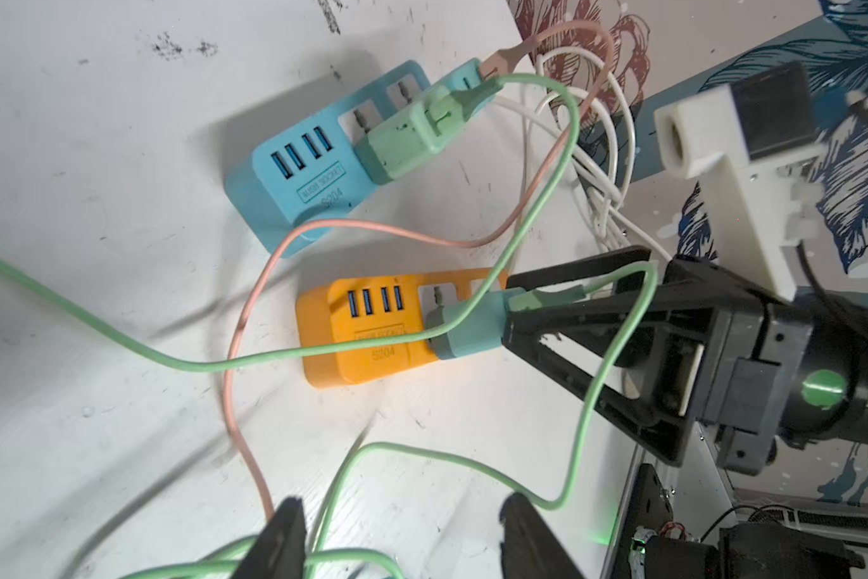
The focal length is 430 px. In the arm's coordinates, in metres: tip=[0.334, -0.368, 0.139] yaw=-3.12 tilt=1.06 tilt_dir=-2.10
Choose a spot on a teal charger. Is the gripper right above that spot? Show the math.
Teal charger: at (468, 327)
Going straight down, the gripper lands at: (205, 483)
Error right in the image ~ 0.098 m
Error up in the image ~ 0.066 m
Image right, in the arm's axes = (cos(yaw), sin(yaw)) = (cos(-3.12), sin(-3.12)) = (-1.000, -0.022)
Image up, in the arm's axes = (-sin(yaw), cos(yaw)) = (0.022, -1.000)
Move = error right * image right + error up * image up = 0.098 * (-1.000, -0.022) + 0.066 * (0.022, -1.000) = (-0.097, -0.068) m
Goal = tip + move = (0.334, -0.368) + (-0.097, -0.068) = (0.237, -0.436) m
Length of the move = sqrt((-0.097)**2 + (-0.068)**2) = 0.118 m
Lined up (within 0.02 m)? 0.118 >= 0.02, so no
